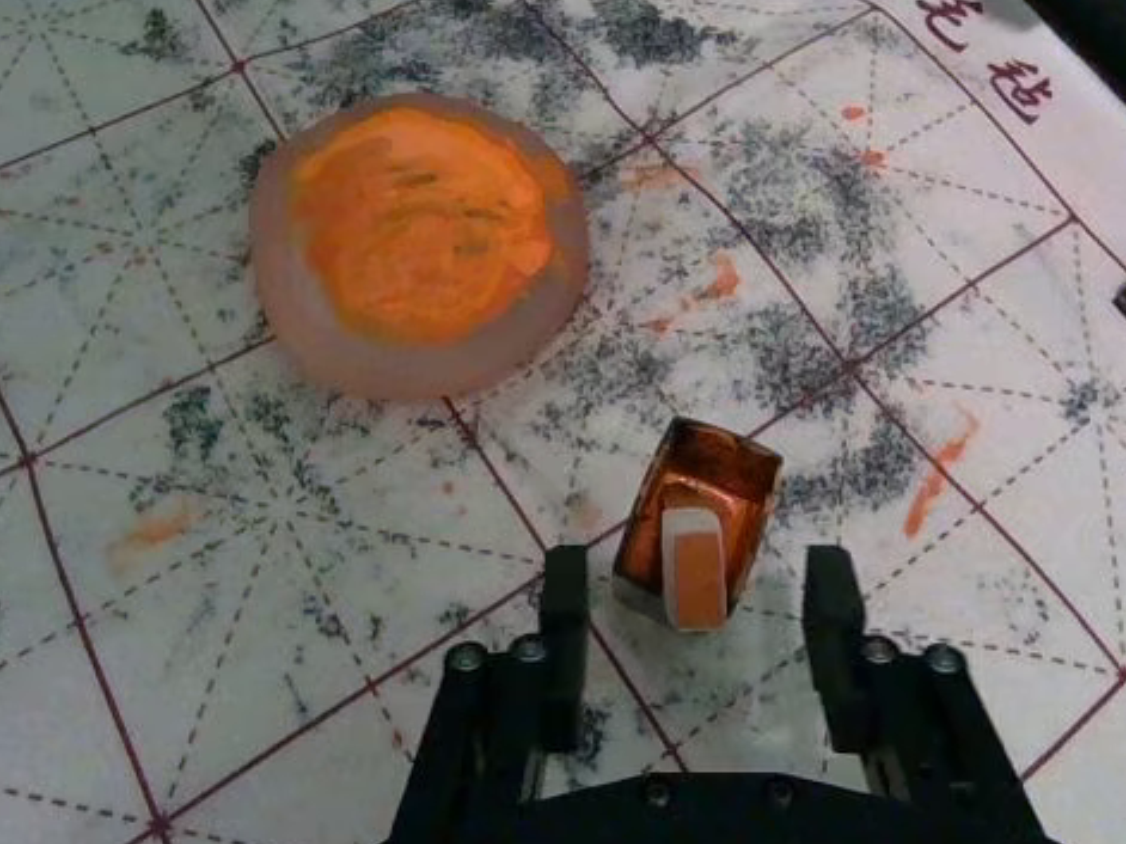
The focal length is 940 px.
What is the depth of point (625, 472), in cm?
24.6
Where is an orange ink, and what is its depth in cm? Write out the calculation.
Pixel: (417, 211)
Opposite edges: (291, 210), (554, 244)
Size in pixels = √((554 − 291)² + (244 − 210)²) = 265 px
Actual size ≈ 7.6 cm
Depth = focal length × actual size / size in pixels = 940 × 7.6 / 265 = 27.0 cm
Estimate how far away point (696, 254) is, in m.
0.279
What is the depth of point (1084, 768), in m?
0.214
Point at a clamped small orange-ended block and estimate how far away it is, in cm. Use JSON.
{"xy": [689, 524], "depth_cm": 16.1}
